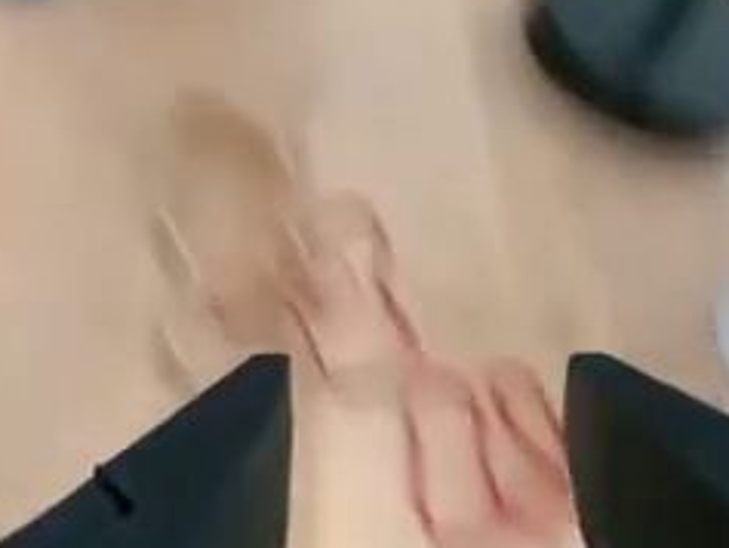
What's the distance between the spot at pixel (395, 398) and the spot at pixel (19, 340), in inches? About 5.7 in apart.
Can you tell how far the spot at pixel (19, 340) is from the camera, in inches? It's roughly 14.1 in from the lens.
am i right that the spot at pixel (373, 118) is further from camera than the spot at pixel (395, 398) Yes
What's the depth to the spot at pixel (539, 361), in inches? Roughly 16.9 in.
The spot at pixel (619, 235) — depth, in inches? 19.4 in, roughly.
